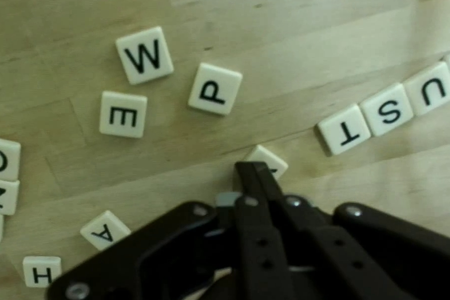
the tile near x=141, y=47 physical width: 19 millimetres.
